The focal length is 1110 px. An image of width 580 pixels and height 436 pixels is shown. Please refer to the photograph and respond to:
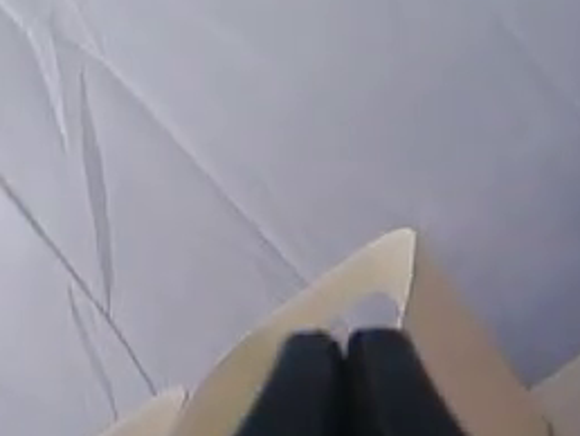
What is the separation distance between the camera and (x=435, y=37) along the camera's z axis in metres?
0.78

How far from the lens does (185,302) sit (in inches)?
35.77

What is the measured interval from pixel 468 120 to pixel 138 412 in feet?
1.01

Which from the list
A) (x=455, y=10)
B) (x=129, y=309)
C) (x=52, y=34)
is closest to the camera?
(x=455, y=10)

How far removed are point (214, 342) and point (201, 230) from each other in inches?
3.93

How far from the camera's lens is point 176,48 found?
2.683ft

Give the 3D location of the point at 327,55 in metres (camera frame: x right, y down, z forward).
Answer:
(0.027, -0.119, 0.801)

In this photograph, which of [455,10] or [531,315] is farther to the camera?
[531,315]

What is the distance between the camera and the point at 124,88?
0.84m

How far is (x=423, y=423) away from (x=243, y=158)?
75.5cm

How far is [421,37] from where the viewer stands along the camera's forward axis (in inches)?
30.83

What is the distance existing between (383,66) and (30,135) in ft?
0.92

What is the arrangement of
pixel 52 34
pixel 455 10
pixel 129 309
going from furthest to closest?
pixel 129 309, pixel 52 34, pixel 455 10

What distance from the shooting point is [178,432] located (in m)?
0.66

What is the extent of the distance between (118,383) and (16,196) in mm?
179

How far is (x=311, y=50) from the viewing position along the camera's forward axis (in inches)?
31.55

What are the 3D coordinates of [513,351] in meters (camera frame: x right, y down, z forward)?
(0.175, 0.104, 0.870)

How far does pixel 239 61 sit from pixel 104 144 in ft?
0.42

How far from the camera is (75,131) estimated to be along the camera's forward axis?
2.821 ft

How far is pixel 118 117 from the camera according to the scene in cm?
84.9

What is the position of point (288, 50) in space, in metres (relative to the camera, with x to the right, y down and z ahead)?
(-0.001, -0.123, 0.804)

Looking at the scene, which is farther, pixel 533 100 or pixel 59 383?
pixel 59 383

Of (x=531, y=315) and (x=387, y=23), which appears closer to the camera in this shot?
(x=387, y=23)
